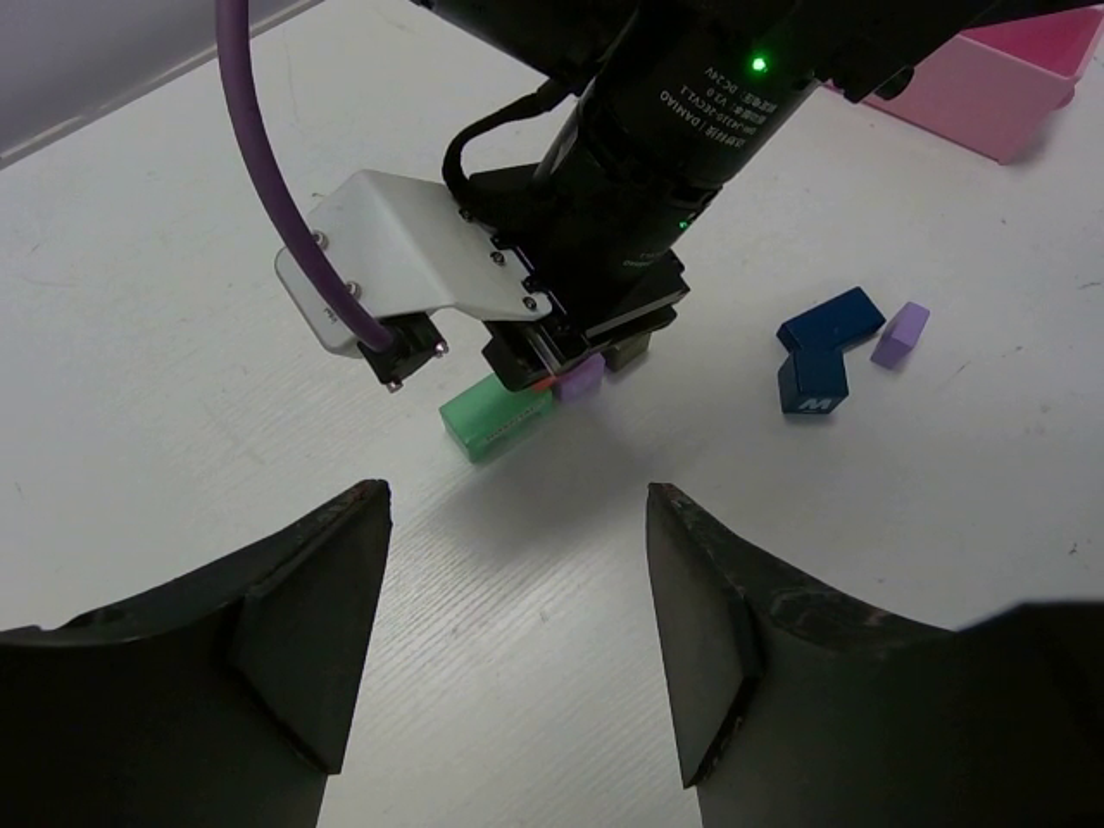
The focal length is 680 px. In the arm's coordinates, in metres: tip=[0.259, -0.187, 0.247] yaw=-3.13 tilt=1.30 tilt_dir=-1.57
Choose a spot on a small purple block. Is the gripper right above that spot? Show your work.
Small purple block: at (903, 332)
Going straight down, the gripper lands at: (524, 629)
Offset right in the picture ~ 0.223 m
Offset up in the picture ~ 0.164 m
Picture right, in the arm's axes = (cos(yaw), sin(yaw)) = (cos(-3.13), sin(-3.13)) = (-1.000, -0.012)
Picture up, in the arm's axes = (-sin(yaw), cos(yaw)) = (0.012, -1.000)
Move = offset right * picture right + offset up * picture up = 0.223 * (-1.000, -0.012) + 0.164 * (0.012, -1.000) = (-0.221, -0.167) m
New position = tip + move = (0.259, -0.187) + (-0.221, -0.167) = (0.038, -0.354) m
Distance to move = sqrt((-0.221)**2 + (-0.167)**2) = 0.277 m
Lined up (within 0.02 m)? 0.277 >= 0.02, so no
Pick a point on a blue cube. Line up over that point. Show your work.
Blue cube: at (815, 375)
Going straight down, the gripper lands at: (524, 629)
Offset right in the picture ~ 0.167 m
Offset up in the picture ~ 0.137 m
Picture right, in the arm's axes = (cos(yaw), sin(yaw)) = (cos(-3.13), sin(-3.13)) = (-1.000, -0.012)
Picture up, in the arm's axes = (-sin(yaw), cos(yaw)) = (0.012, -1.000)
Move = offset right * picture right + offset up * picture up = 0.167 * (-1.000, -0.012) + 0.137 * (0.012, -1.000) = (-0.165, -0.139) m
New position = tip + move = (0.259, -0.187) + (-0.165, -0.139) = (0.094, -0.326) m
Distance to move = sqrt((-0.165)**2 + (-0.139)**2) = 0.216 m
Already lined up (within 0.02 m)? 0.216 >= 0.02, so no
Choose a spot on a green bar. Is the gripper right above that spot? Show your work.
Green bar: at (485, 418)
Going straight down, the gripper lands at: (524, 629)
Offset right in the picture ~ -0.023 m
Offset up in the picture ~ 0.111 m
Picture right, in the arm's axes = (cos(yaw), sin(yaw)) = (cos(-3.13), sin(-3.13)) = (-1.000, -0.012)
Picture up, in the arm's axes = (-sin(yaw), cos(yaw)) = (0.012, -1.000)
Move = offset right * picture right + offset up * picture up = -0.023 * (-1.000, -0.012) + 0.111 * (0.012, -1.000) = (0.024, -0.111) m
New position = tip + move = (0.259, -0.187) + (0.024, -0.111) = (0.283, -0.298) m
Distance to move = sqrt(0.024**2 + (-0.111)**2) = 0.114 m
Lined up (within 0.02 m)? 0.114 >= 0.02, so no
